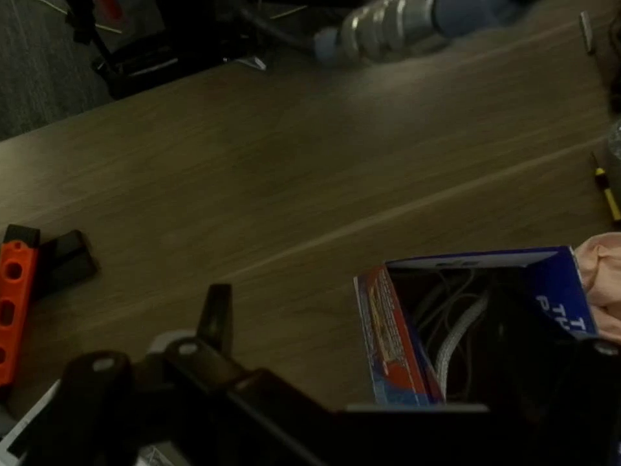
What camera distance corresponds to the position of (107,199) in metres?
0.640

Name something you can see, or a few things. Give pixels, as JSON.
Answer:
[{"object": "white string", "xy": [455, 335]}]

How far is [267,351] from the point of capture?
0.636m

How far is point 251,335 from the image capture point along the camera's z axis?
63.6cm

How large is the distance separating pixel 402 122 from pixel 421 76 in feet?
0.249

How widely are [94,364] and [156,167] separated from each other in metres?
0.590

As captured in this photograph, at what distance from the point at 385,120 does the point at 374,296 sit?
30.6cm

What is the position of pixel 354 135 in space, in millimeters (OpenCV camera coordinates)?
(61, -139, 688)

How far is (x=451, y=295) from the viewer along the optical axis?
0.636 meters

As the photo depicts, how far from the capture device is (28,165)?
25.02 inches

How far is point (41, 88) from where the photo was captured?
1.450 m

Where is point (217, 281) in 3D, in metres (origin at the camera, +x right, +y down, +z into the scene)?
(-0.128, 0.067, 0.641)

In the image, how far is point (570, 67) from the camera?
0.731m

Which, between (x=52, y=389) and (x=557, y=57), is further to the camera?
(x=557, y=57)

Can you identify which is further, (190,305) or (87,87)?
(87,87)

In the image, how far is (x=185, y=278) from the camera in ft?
2.091

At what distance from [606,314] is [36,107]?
5.121ft

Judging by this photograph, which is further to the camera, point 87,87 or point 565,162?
point 87,87
